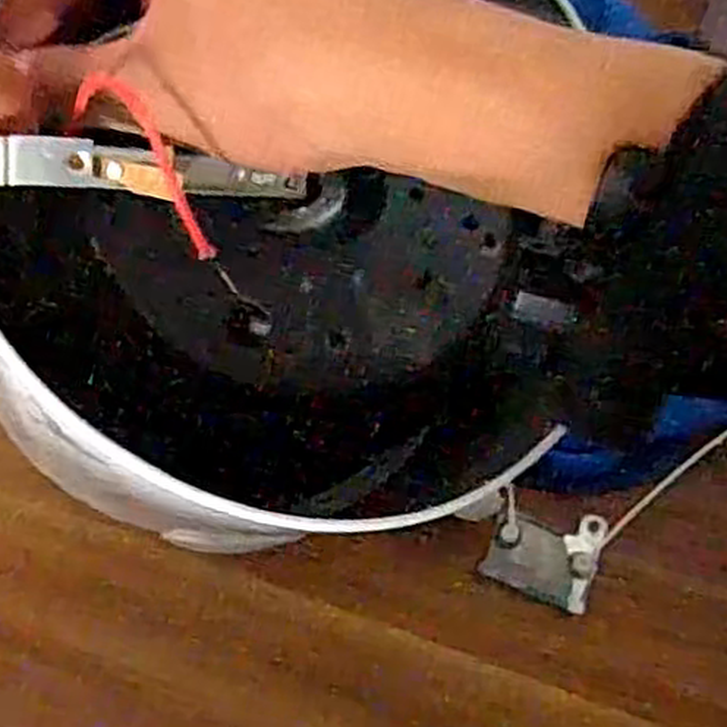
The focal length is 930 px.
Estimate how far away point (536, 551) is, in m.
0.401
